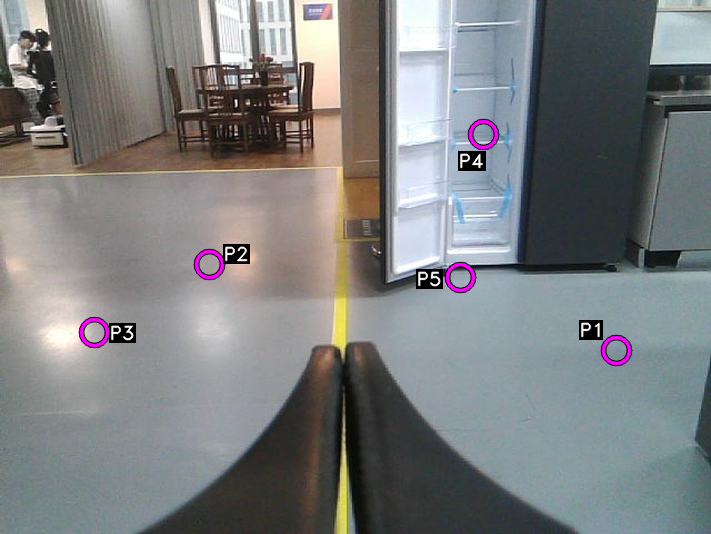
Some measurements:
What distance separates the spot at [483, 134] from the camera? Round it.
About 296 cm.
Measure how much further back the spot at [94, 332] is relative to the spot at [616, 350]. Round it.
The spot at [94, 332] is farther by 31 cm.
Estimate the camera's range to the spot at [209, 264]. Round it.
Looks like 293 cm.
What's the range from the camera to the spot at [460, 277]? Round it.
Its depth is about 261 cm.
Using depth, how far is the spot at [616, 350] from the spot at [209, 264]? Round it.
Straight line: 196 cm.
